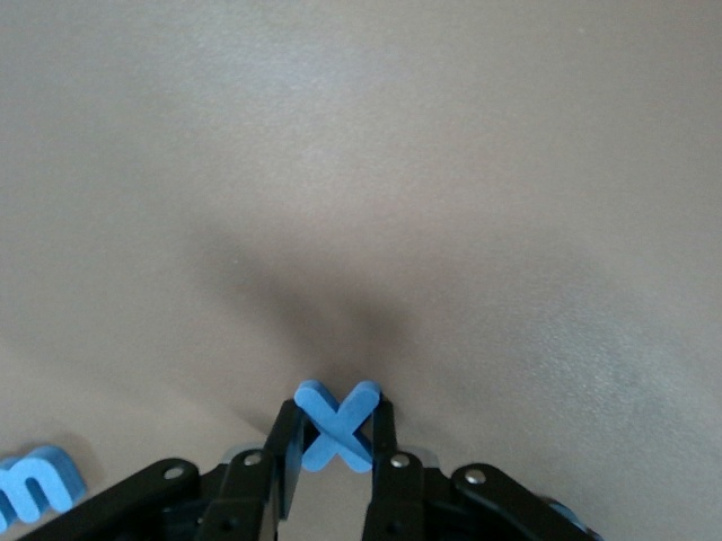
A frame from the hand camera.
**What's the camera's distance to the surface at (430, 140)?**
14.2 cm

**Along the viewing direction, how far away is the surface at (516, 160)?**
14.2 cm

**Tell me how far into the scene the surface at (132, 194) sits, measured from the camera.**
14.8 cm

**Depth to the surface at (678, 43), please.**
13.5 cm

**Identify the one closer to the camera: the surface at (544, 79) or the surface at (135, 377).**
The surface at (544, 79)

**Range to the surface at (363, 355)?**
15.5 cm

